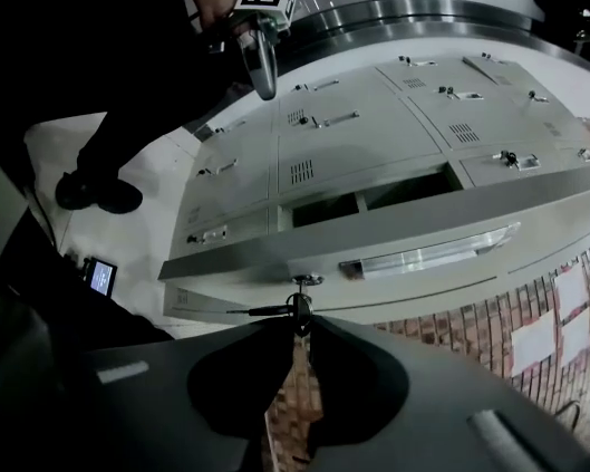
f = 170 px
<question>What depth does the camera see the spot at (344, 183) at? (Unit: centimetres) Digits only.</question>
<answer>37.2</answer>
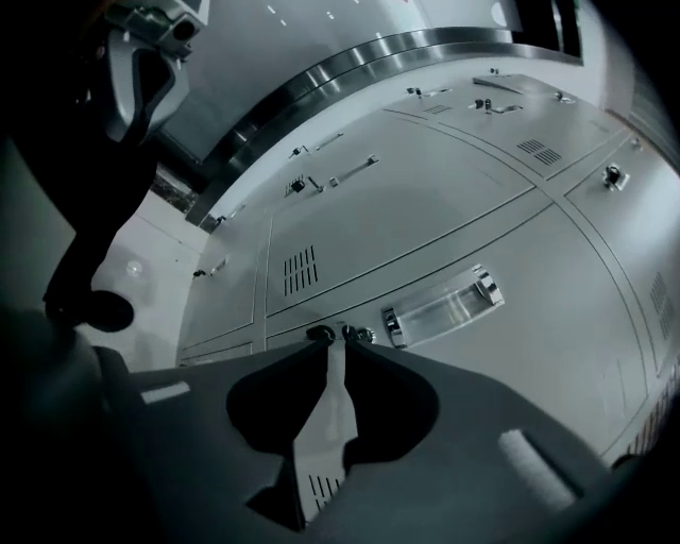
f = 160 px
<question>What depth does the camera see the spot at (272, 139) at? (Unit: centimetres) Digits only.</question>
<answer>47.6</answer>
